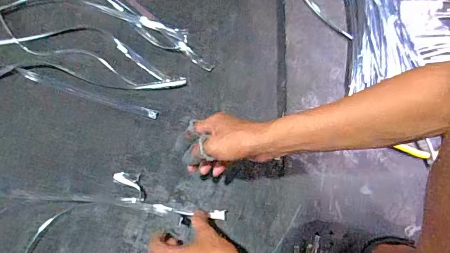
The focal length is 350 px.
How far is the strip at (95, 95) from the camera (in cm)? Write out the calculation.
Edge pixels: (19, 69), (158, 116)
Physical size ≈ 28.9 cm
Apparent size = √((158 - 19)² + (116 - 69)²) = 147 px
Distance = focal length · physical size / apparent size = 350 · 28.9 / 147 = 68.8 cm
